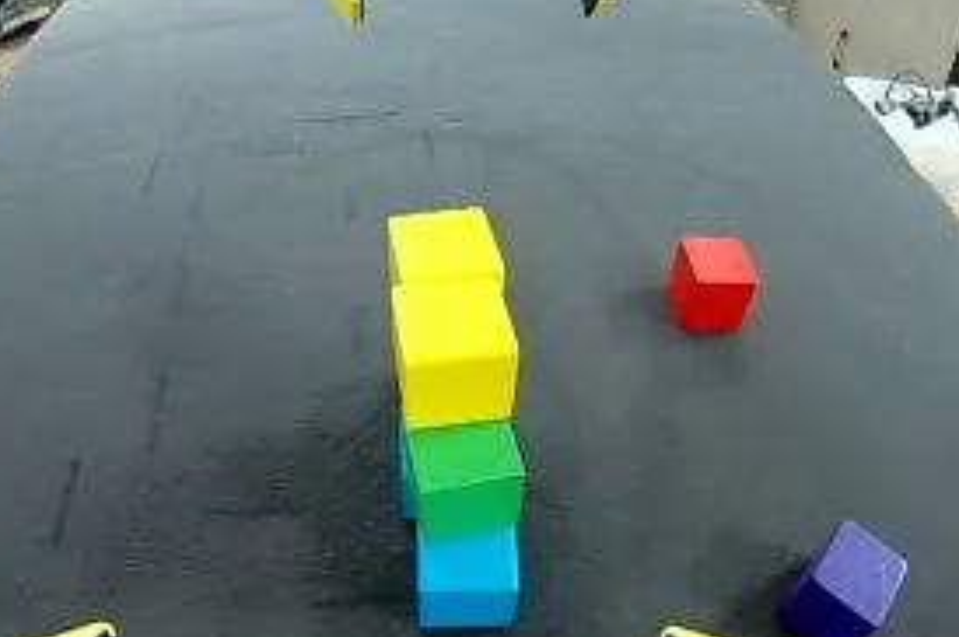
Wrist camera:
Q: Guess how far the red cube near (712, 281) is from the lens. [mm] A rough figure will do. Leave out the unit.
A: 288
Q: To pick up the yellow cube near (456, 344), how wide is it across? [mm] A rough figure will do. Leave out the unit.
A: 31
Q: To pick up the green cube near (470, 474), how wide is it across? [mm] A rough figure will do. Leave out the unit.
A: 31
